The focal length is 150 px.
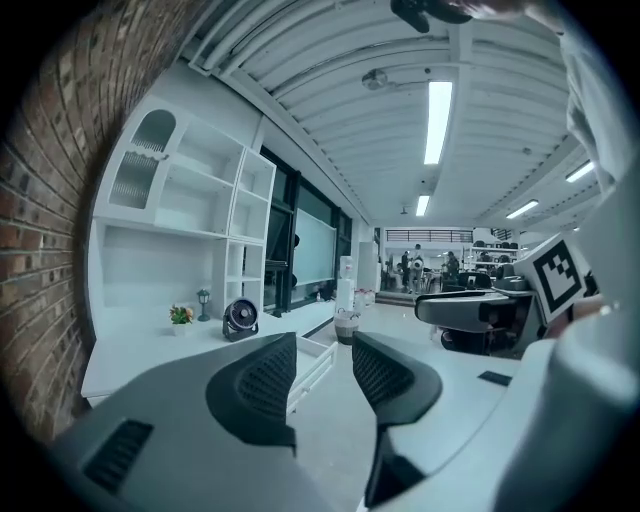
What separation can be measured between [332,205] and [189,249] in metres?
3.121

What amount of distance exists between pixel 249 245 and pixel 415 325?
327.7 cm

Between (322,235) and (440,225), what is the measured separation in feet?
11.954

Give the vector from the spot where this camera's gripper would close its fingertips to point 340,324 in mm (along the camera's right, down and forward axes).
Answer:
(244, 880, 1910)

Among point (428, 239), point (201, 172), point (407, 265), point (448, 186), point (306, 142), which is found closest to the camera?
point (201, 172)

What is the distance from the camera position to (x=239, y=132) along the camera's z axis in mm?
1060

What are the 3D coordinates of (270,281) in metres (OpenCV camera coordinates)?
(-0.756, 0.337, 2.114)

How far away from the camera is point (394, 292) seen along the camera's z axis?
4.794 meters

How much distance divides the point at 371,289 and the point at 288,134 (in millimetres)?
3820

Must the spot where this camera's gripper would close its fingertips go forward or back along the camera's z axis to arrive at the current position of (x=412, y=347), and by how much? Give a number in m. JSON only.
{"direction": "back", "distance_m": 0.043}

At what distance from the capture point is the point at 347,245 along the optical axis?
4199 mm

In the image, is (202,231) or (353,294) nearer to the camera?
(202,231)

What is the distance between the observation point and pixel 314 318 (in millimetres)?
2309

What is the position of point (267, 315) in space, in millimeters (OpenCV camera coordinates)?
(-387, 403, 991)

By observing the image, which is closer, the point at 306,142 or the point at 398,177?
the point at 306,142

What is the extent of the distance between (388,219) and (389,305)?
2642 mm

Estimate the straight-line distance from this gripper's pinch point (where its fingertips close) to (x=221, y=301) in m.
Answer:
0.966

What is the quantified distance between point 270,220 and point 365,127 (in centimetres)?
176.7

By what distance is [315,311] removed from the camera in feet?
7.931

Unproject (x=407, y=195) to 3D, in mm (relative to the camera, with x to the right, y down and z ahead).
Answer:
(1965, -1460, 3088)

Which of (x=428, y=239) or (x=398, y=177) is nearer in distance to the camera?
(x=398, y=177)

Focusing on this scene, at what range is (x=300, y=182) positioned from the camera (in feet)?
7.841

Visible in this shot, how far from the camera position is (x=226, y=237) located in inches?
31.43

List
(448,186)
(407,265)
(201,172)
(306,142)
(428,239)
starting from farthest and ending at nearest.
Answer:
(407,265) > (428,239) > (448,186) > (306,142) > (201,172)

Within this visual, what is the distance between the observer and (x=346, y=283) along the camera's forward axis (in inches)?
114.67

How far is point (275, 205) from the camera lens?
1867 mm

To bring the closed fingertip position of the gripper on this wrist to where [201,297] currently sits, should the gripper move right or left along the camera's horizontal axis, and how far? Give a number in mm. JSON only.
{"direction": "left", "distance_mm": 712}
